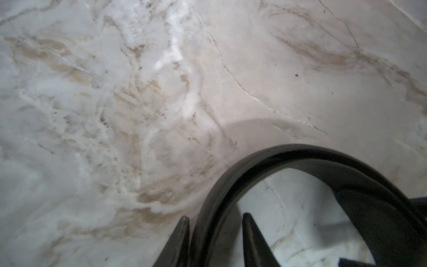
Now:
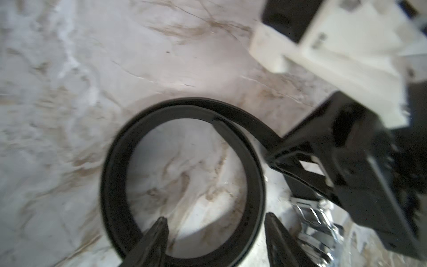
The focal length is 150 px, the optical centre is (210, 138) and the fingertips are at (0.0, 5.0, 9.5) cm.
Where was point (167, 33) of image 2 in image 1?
[299, 50]
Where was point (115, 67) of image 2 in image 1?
[226, 75]
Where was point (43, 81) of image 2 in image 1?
[134, 67]
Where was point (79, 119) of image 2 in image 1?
[163, 131]
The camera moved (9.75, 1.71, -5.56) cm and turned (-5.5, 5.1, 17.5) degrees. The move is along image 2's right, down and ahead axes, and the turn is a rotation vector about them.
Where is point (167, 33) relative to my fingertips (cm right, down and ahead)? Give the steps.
Match in image 1: (299, 50)
Lens distortion: small
Corrected for the turn = (299, 50) rotated by (5.5, -5.1, -17.5) degrees = (255, 12)
Disparity in x = 255 - 167 = 88 px
Pixels from centre = 255 - 210 = 45 px
Depth = (focal length * move right - pixels from centre * move ahead) / disparity = (150 * 9.75 - 45 * (-5.56)) / 88 = (1462.5 - (-250.2)) / 88 = 1712.7 / 88 = 19.5 cm
Right of the camera ≈ -5.6 cm
Down from the camera ≈ -12.9 cm
Offset = (right, down, depth) - fingertips = (-5.6, -12.9, 19.5) - (0.0, 5.0, 9.5) = (-5.6, -17.9, 10.0) cm
Between the fingers? no
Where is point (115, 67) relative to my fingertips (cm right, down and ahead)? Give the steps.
Match in image 1: (226, 75)
Lens distortion: small
Corrected for the turn = (226, 75) rotated by (5.5, -5.1, -17.5) degrees = (190, 58)
Disparity in x = 190 - 115 = 75 px
Pixels from centre = 190 - 210 = -20 px
Depth = (focal length * move right - pixels from centre * move ahead) / disparity = (150 * 9.75 - (-20) * (-5.56)) / 75 = (1462.5 - 111.2) / 75 = 1351.3 / 75 = 18.0 cm
Right of the camera ≈ -11.5 cm
Down from the camera ≈ -8.1 cm
Offset = (right, down, depth) - fingertips = (-11.5, -8.1, 18.0) - (0.0, 5.0, 9.5) = (-11.5, -13.1, 8.5) cm
Between the fingers? no
